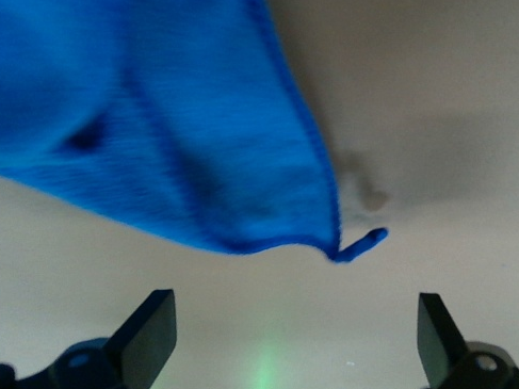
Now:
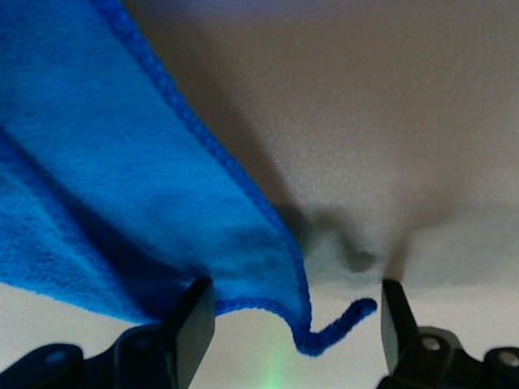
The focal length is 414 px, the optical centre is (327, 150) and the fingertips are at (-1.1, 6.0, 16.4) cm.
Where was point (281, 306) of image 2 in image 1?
[313, 238]
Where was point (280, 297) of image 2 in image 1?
[312, 231]
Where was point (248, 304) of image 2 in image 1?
[284, 241]
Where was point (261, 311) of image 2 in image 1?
[294, 246]
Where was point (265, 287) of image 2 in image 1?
[301, 223]
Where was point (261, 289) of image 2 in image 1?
[297, 226]
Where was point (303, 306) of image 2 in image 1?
[334, 232]
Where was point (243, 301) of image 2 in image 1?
[280, 238]
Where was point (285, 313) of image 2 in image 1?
[316, 243]
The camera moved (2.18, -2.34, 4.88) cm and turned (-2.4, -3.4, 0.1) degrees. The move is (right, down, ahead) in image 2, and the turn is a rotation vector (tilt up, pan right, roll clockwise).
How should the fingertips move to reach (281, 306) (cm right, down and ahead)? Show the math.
Same point in image 1: (313, 238)
Lens distortion: small
Without the rotation = (313, 238) rotated by (2.4, 3.4, -0.1) degrees = (338, 220)
Shift in y = 220 − 306 = -86 px
Pixels from centre = 220 − 150 = 70 px
Depth = (focal length × move down − pixels from centre × move ahead) ÷ shift = (414 × (-2.34) − 70 × 4.88) ÷ (-86) = (-968.76 − 341.6) ÷ (-86) = -1310.36 ÷ (-86) = 15.2 cm
Right of the camera = (x − centre x) × depth ÷ focal length = (281 − 327) × 15.2 ÷ 414 = -1.7 cm
Down from the camera = (y − centre y) × depth ÷ focal length = (306 − 150) × 15.2 ÷ 414 = 5.7 cm
From the fingertips = (right, down, depth) − fingertips = (-1.7, 5.7, 15.2) − (-1.1, 6.0, 16.4) = (-0.6, -0.3, -1.2) cm
If I closed now, would that point be between the fingertips? yes
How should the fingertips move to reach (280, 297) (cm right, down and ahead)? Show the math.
Same point in image 1: (312, 231)
Lens distortion: small
Without the rotation = (312, 231) rotated by (2.4, 3.4, -0.1) degrees = (337, 213)
Shift in y = 213 − 297 = -84 px
Pixels from centre = 213 − 150 = 63 px
Depth = (focal length × move down − pixels from centre × move ahead) ÷ shift = (414 × (-2.34) − 63 × 4.88) ÷ (-84) = (-968.76 − 307.44) ÷ (-84) = -1276.2 ÷ (-84) = 15.2 cm
Right of the camera = (x − centre x) × depth ÷ focal length = (280 − 327) × 15.2 ÷ 414 = -1.7 cm
Down from the camera = (y − centre y) × depth ÷ focal length = (297 − 150) × 15.2 ÷ 414 = 5.4 cm
From the fingertips = (right, down, depth) − fingertips = (-1.7, 5.4, 15.2) − (-1.1, 6.0, 16.4) = (-0.6, -0.6, -1.2) cm
If I closed now, would that point be between the fingertips? yes
